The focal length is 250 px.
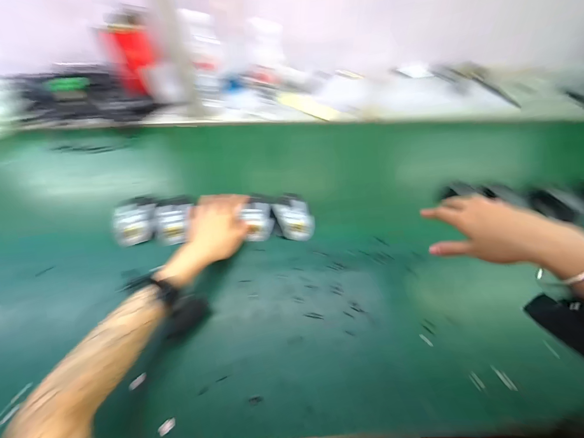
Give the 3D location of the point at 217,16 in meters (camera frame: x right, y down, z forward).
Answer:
(-0.222, -0.606, 0.751)

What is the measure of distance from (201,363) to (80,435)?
15.5 cm

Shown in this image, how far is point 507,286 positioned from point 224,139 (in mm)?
824

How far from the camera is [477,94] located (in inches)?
33.23

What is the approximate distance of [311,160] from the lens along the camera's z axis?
2.581 ft

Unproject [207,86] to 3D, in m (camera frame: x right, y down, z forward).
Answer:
(-0.257, -0.402, 0.761)

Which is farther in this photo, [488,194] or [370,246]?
[370,246]

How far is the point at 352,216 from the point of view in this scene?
2.363 feet

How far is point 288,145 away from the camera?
32.16 inches

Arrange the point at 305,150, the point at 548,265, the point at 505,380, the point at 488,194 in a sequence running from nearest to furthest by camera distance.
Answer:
the point at 548,265
the point at 505,380
the point at 488,194
the point at 305,150

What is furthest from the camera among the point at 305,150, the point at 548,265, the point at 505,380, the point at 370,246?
the point at 305,150

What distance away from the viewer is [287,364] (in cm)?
37.2

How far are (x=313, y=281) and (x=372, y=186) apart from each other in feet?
1.083

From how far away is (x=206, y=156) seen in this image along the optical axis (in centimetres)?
85.9

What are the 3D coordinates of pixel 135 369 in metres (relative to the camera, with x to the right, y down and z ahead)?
(-0.226, 0.217, 0.361)

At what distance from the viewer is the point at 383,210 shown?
0.629m

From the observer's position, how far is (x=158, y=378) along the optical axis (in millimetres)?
362

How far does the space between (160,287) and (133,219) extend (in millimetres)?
217

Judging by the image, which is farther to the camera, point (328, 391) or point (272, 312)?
point (272, 312)

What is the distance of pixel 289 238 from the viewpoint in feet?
1.624

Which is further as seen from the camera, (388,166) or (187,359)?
(388,166)

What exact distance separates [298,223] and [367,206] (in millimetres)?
267

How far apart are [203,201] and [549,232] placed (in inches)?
19.71
